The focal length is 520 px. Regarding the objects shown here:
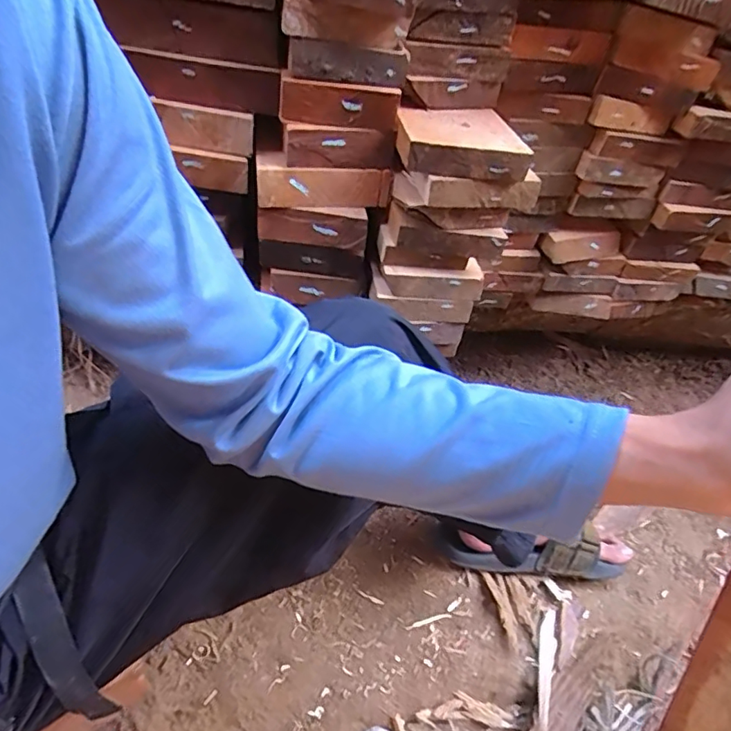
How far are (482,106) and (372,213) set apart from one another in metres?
0.174

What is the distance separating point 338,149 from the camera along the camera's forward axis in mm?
555

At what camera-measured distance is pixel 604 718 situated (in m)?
0.667

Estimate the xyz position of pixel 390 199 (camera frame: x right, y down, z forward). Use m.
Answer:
(0.030, -0.194, 0.604)

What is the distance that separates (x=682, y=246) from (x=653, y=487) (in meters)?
0.671

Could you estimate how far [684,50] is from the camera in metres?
0.609

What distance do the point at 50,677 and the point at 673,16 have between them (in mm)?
852

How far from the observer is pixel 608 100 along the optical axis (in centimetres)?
61.6

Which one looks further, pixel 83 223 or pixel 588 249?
pixel 588 249

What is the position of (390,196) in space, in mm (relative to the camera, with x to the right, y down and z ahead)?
(29, -197, 602)

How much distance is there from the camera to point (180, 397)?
1.033 ft

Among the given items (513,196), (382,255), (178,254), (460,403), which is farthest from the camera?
(382,255)

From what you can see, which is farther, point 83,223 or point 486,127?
point 486,127

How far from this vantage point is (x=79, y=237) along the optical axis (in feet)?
0.738

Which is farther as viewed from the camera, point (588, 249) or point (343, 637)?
point (588, 249)

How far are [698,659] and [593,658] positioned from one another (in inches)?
16.88

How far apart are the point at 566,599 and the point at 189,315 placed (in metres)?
0.662

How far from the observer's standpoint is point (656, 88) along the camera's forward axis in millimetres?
610

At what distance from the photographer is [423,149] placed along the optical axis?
19.82 inches

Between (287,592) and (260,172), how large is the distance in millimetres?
511

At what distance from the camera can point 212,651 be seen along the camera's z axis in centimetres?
60.7

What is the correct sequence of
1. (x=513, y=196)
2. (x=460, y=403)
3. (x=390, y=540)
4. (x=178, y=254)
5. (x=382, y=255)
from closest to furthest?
(x=178, y=254), (x=460, y=403), (x=513, y=196), (x=382, y=255), (x=390, y=540)

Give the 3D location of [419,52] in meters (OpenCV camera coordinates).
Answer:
(0.056, -0.323, 0.532)
